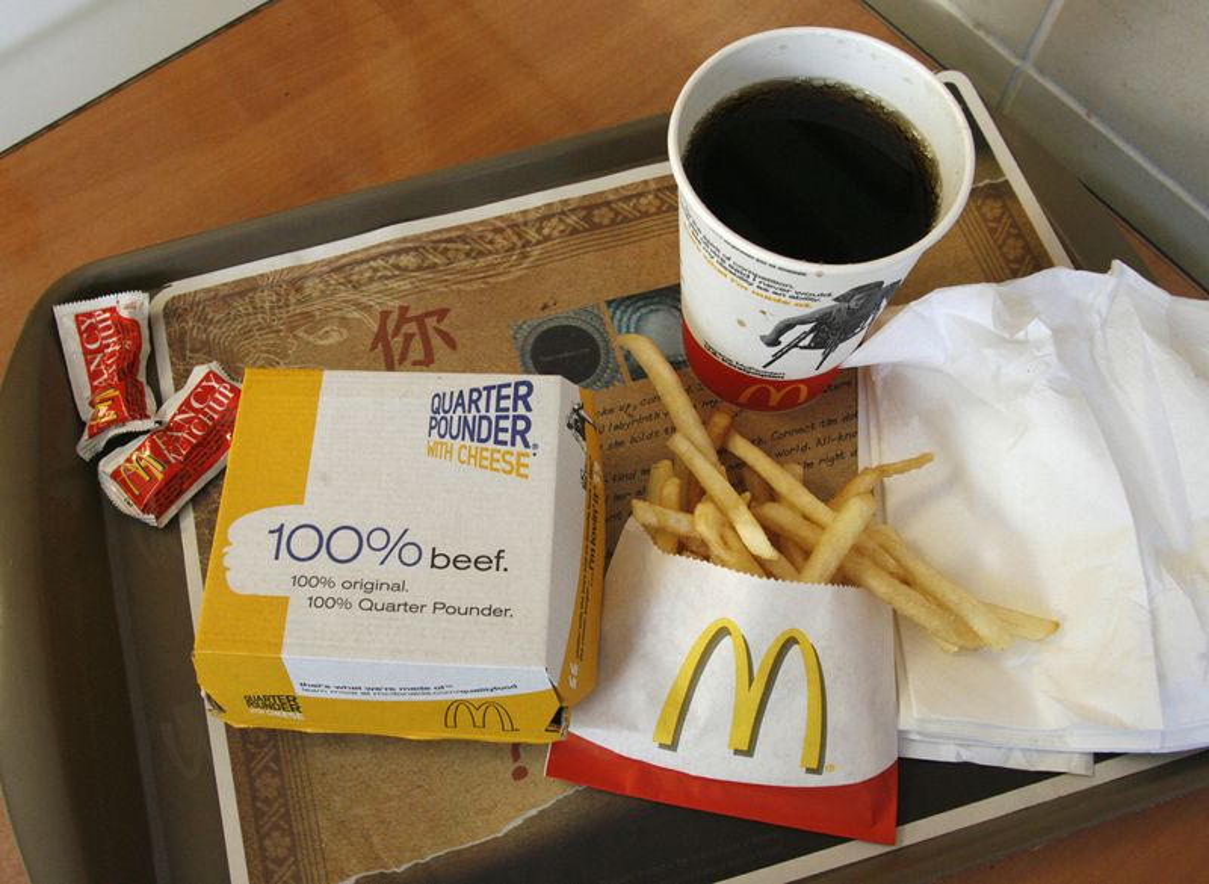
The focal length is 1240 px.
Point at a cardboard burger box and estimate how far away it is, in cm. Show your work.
Pixel: (405, 556)
Opposite edges: (203, 611), (602, 502)
Size in the image = √((602 − 203)² + (611 − 502)²) = 414 px
Actual size ≈ 11.2 cm
Distance from the camera = focal length × actual size / size in the image = 1240 × 11.2 / 414 = 33.5 cm
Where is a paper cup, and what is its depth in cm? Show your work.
Pixel: (777, 293)
Opposite edges: (741, 405), (862, 37)
Size in the image = √((862 − 741)² + (405 − 37)²) = 387 px
Actual size ≈ 10.9 cm
Distance from the camera = focal length × actual size / size in the image = 1240 × 10.9 / 387 = 34.9 cm
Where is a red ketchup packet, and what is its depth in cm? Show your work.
Pixel: (108, 366)
Opposite edges: (103, 295), (105, 445)
Size in the image = √((105 − 103)² + (445 − 295)²) = 150 px
Actual size ≈ 4.9 cm
Distance from the camera = focal length × actual size / size in the image = 1240 × 4.9 / 150 = 40.5 cm
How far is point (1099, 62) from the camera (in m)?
0.433
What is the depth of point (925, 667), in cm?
36.3
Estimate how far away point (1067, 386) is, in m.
0.366
